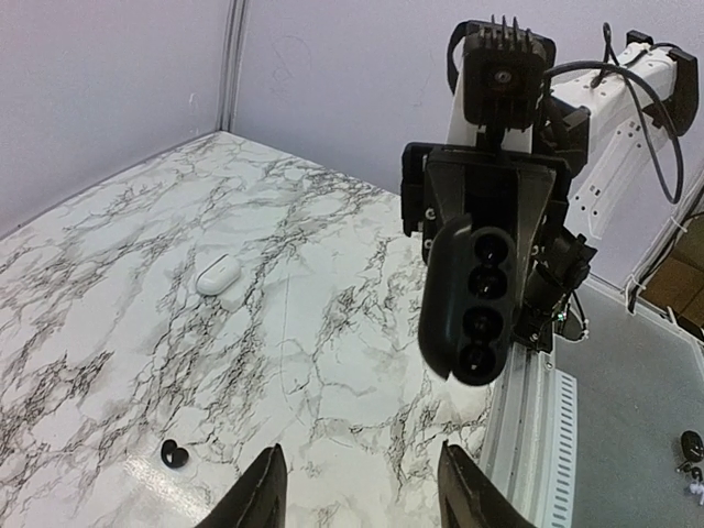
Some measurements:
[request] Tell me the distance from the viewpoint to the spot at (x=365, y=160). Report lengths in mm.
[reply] Depth: 770 mm.
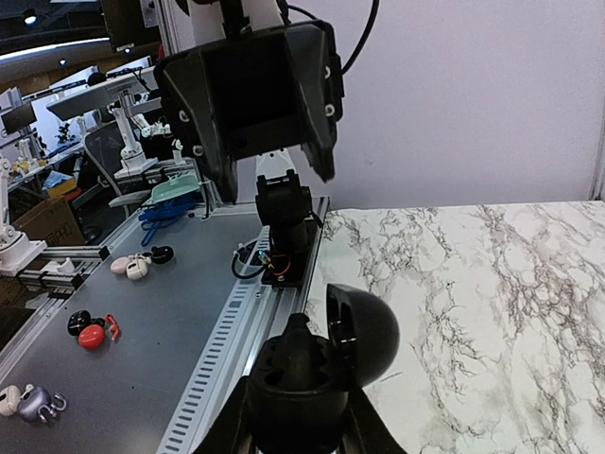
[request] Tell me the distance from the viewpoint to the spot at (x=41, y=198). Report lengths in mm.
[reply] Depth: 2342 mm.
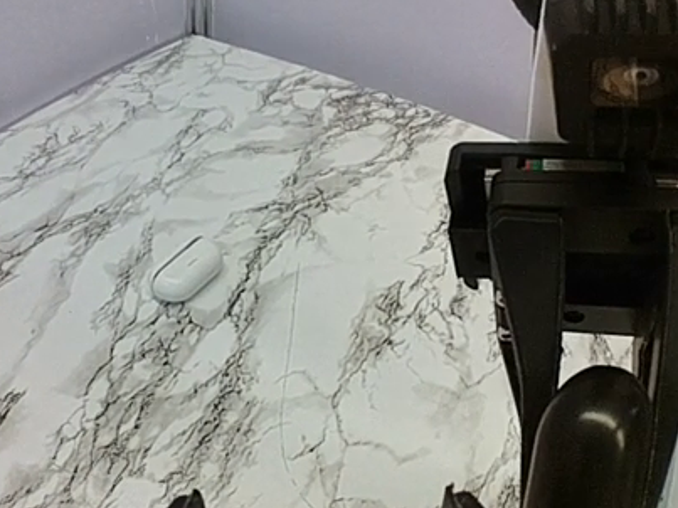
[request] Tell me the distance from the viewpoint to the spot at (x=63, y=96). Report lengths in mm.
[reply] Depth: 646 mm.
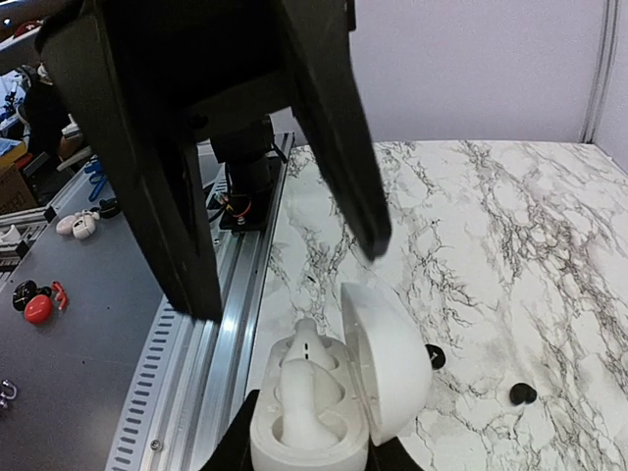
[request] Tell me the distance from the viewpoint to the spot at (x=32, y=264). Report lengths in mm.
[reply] Depth: 473 mm.
